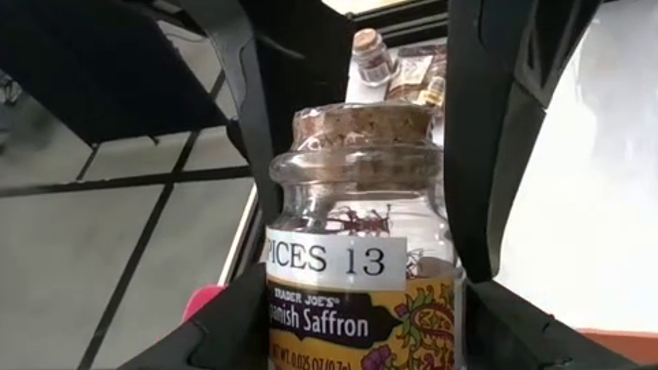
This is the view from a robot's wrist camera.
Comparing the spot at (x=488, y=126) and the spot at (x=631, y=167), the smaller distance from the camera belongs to the spot at (x=488, y=126).
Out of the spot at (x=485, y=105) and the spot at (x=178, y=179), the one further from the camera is the spot at (x=178, y=179).
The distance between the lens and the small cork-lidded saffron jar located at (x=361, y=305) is 69 millimeters.
